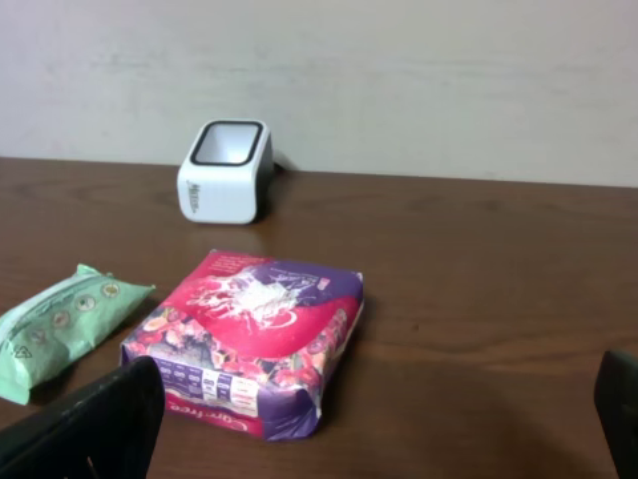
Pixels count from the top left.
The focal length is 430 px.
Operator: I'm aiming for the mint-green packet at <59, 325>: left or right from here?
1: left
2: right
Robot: 1
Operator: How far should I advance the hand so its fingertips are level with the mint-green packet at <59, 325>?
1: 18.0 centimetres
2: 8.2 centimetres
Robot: 1
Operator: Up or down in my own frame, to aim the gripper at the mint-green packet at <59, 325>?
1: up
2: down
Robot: 2
